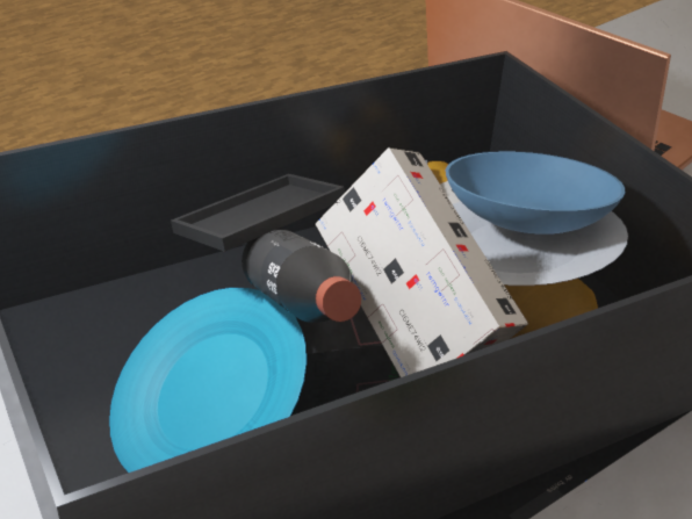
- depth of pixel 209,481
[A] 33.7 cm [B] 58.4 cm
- B
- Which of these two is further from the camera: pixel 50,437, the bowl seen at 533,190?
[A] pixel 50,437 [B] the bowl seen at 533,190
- B
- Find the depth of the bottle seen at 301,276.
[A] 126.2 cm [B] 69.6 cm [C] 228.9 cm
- B
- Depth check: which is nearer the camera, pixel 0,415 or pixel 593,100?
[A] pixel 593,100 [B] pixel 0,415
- B
